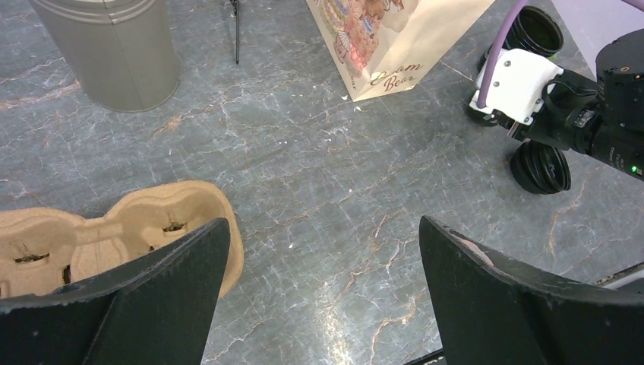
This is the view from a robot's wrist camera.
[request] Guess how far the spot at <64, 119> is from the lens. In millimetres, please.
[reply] Approximately 352 millimetres.
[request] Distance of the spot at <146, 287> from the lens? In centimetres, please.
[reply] Approximately 8.0 centimetres.
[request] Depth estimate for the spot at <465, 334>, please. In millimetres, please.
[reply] Approximately 99 millimetres.
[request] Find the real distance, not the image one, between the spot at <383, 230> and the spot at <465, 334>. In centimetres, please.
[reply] Approximately 32.3 centimetres.
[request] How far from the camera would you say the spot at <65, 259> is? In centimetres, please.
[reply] Approximately 27.6 centimetres.
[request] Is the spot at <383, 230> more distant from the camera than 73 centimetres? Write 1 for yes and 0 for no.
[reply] 0
